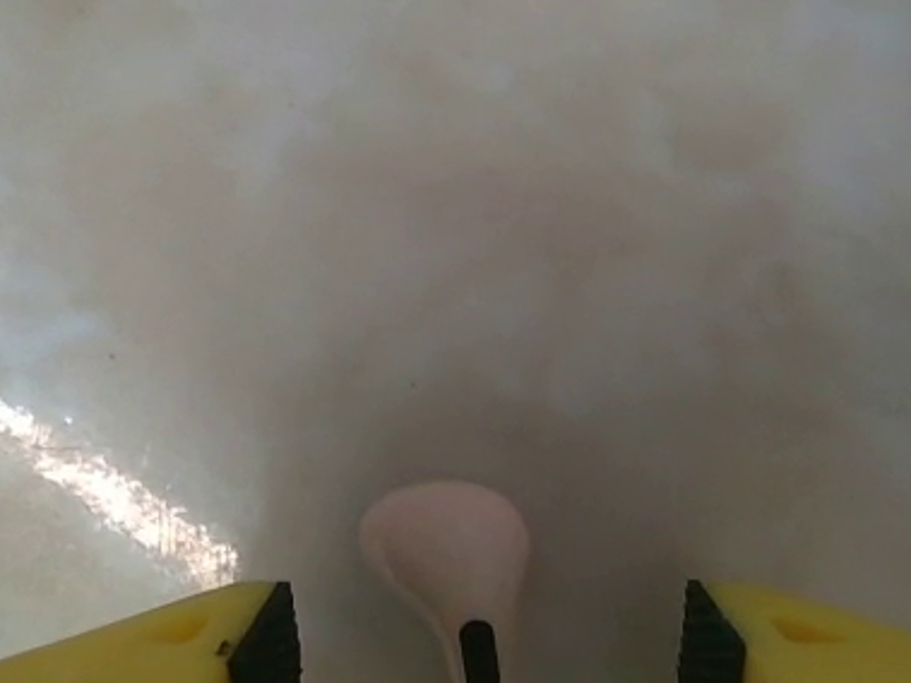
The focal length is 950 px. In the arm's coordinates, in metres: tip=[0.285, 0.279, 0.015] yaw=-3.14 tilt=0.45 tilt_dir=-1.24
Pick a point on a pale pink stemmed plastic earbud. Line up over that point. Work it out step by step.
Pale pink stemmed plastic earbud: pixel (445, 544)
Going straight down, the gripper lands at: (498, 612)
Gap right in the picture ≈ -0.006 m
Gap up in the picture ≈ 0.007 m
Picture right, in the arm's axes = (cos(yaw), sin(yaw)) = (cos(-3.14), sin(-3.14)) = (-1.000, -0.002)
Picture up, in the arm's axes = (-sin(yaw), cos(yaw)) = (0.002, -1.000)
Move = gap right × picture right + gap up × picture up = -0.006 × (-1.000, -0.002) + 0.007 × (0.002, -1.000) = (0.006, -0.007) m
Target = tip + move = (0.285, 0.279) + (0.006, -0.007) = (0.291, 0.272) m
Length of the move = √(0.006² + (-0.007)²) = 0.009 m
Lined up to begin with (within 0.02 m)? 0.009 < 0.02, so yes
